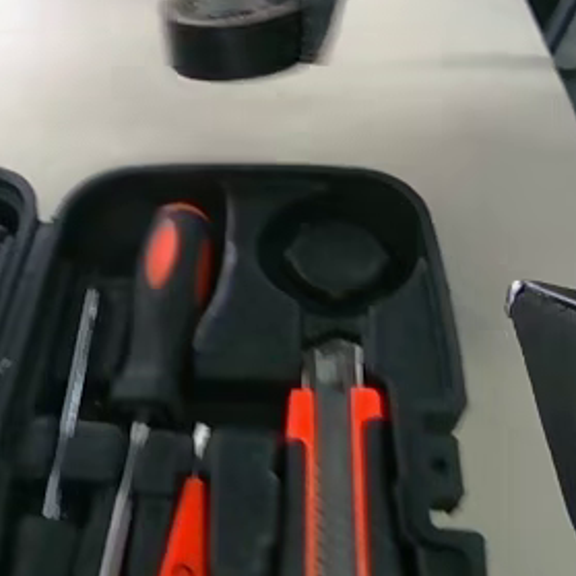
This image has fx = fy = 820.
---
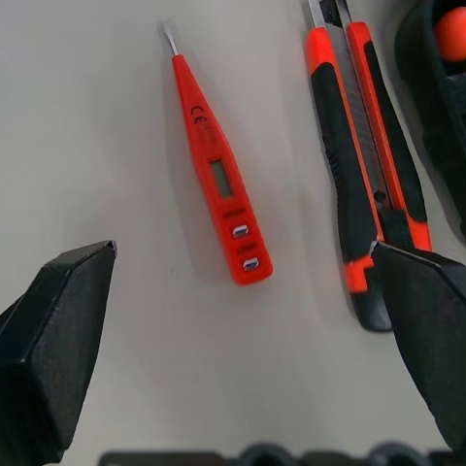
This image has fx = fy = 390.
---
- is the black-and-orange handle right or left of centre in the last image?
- Right
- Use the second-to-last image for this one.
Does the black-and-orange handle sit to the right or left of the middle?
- Left
